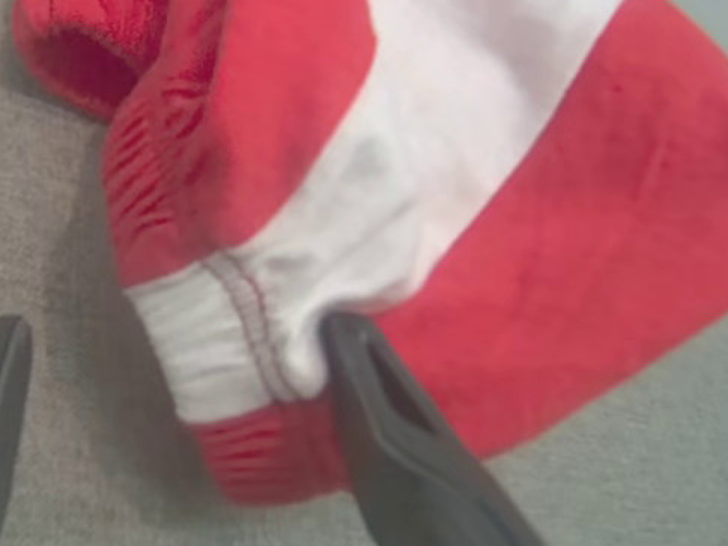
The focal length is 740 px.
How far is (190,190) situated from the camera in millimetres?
96

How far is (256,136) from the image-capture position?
0.314 feet

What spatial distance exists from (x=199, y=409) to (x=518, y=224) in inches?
2.32

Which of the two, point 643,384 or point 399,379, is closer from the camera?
point 399,379

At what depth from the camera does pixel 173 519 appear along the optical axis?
0.116 m

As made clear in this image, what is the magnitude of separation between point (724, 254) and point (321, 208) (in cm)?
6.9

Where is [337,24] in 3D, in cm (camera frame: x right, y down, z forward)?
(-0.4, -3.6, 10.8)

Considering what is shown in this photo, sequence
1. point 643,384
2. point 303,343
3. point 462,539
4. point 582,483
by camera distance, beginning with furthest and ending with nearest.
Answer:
point 643,384 > point 582,483 > point 303,343 > point 462,539

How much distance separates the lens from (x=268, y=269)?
0.097 m

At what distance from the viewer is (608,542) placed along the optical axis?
187mm

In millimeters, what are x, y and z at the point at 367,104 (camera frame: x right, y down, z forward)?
(0, -23, 104)

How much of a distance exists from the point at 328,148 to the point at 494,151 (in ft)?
0.128

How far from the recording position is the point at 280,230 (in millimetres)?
97

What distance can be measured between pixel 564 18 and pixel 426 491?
0.093m

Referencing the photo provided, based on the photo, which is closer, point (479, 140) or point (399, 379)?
point (399, 379)

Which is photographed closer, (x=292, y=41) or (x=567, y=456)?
(x=292, y=41)

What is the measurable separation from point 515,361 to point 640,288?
0.94 inches

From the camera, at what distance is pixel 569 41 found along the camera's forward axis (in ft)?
0.446

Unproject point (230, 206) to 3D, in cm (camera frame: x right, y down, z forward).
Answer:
(-1.7, -0.9, 9.4)

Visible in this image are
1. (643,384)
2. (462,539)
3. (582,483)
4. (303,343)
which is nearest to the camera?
(462,539)

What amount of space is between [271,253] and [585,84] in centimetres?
6.7

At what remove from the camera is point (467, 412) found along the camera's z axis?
11.8 centimetres

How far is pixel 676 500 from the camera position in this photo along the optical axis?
215 millimetres
